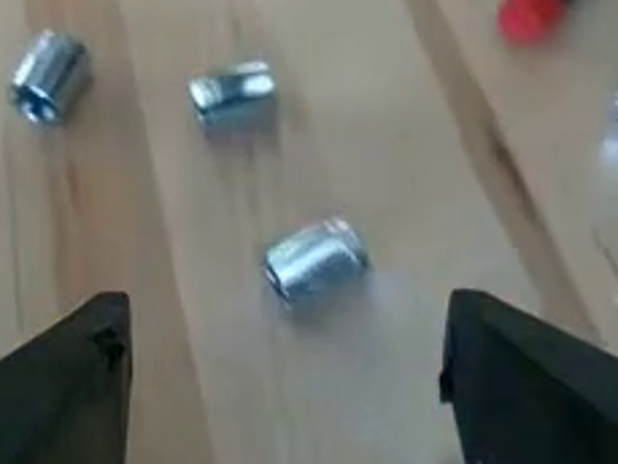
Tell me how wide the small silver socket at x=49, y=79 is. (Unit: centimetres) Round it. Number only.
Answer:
2
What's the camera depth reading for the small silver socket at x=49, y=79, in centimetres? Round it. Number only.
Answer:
23
